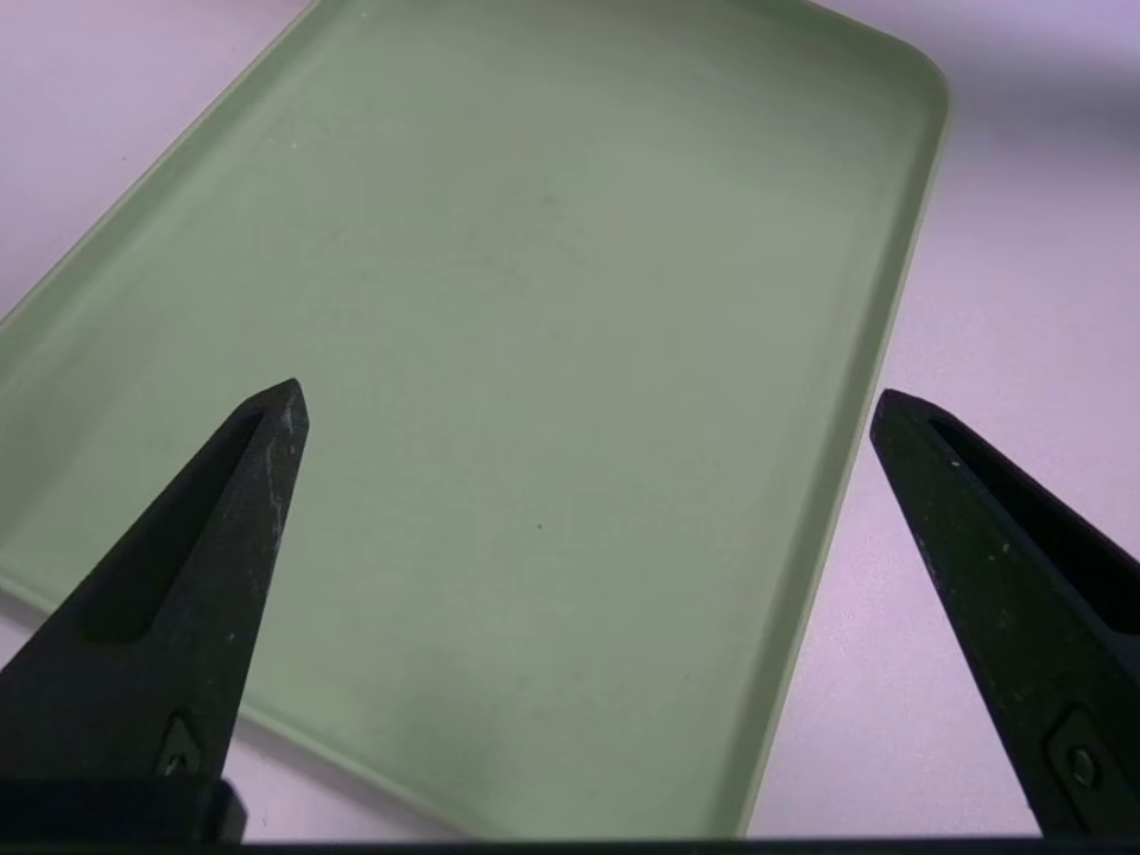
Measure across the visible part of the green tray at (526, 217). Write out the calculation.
Physical span ≈ 28.0 cm
Edge pixels: (71, 252), (845, 478)
Apparent span = √((845 - 71)² + (478 - 252)²) = 806 px
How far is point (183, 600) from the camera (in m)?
0.078
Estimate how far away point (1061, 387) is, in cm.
29.9
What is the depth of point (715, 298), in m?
0.295
